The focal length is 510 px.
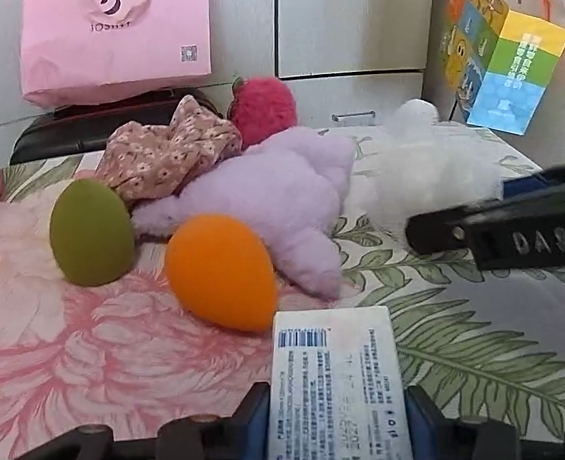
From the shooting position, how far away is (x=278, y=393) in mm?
137

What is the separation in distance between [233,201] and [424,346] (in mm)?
101

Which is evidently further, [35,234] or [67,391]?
[35,234]

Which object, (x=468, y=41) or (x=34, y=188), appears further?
(x=468, y=41)

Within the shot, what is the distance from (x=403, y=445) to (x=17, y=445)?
129mm

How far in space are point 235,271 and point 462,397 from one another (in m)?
0.095

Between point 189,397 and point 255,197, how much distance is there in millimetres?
93

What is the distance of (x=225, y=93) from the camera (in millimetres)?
997

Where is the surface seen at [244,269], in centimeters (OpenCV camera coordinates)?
(-1.4, 1.5, 19.1)

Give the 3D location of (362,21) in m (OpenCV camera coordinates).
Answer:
(0.157, -0.436, 0.994)

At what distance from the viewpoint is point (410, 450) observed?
4.58 inches

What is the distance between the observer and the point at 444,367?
0.179 m

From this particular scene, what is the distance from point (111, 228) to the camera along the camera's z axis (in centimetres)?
21.9

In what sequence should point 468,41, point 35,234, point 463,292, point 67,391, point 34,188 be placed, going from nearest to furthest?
point 67,391
point 463,292
point 35,234
point 34,188
point 468,41

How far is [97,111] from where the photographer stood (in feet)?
2.673

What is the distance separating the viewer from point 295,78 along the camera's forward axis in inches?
40.36

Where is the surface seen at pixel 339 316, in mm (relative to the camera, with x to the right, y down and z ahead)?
(18, 27, 159)

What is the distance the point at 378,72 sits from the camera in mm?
1068

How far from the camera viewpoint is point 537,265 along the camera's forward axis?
0.474 ft

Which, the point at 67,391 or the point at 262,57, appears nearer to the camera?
the point at 67,391

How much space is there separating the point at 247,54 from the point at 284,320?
2.931 feet

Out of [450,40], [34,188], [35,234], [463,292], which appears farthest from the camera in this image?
[450,40]

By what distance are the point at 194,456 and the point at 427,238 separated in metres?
0.148
